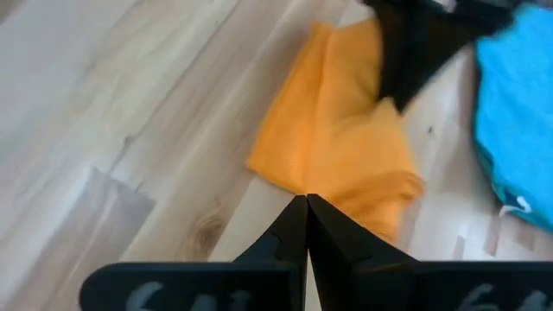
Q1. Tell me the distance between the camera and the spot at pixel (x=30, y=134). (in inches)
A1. ~6.0 inches

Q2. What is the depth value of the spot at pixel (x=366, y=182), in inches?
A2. ~6.8 inches

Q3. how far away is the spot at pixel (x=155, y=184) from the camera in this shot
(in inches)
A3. ~6.6 inches

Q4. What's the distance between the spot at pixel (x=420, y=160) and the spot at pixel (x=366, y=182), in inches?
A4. ~3.9 inches

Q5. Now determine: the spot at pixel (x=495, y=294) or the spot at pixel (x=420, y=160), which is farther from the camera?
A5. the spot at pixel (x=420, y=160)

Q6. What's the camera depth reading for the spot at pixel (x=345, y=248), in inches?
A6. ~2.5 inches

